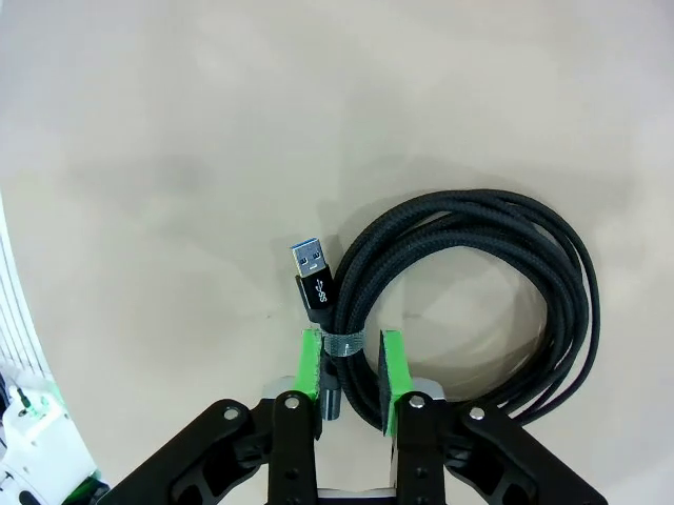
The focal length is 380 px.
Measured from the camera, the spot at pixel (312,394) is 0.109 m away.
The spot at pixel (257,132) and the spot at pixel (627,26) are 0.176 m apart.
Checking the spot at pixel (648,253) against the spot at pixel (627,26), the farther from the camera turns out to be the spot at pixel (648,253).
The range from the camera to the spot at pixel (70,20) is 0.138 m.
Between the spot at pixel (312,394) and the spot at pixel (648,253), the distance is 0.170 m.
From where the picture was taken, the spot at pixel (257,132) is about 0.151 m away.
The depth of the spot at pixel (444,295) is 0.166 m.
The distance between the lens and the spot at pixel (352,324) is 0.155 m.
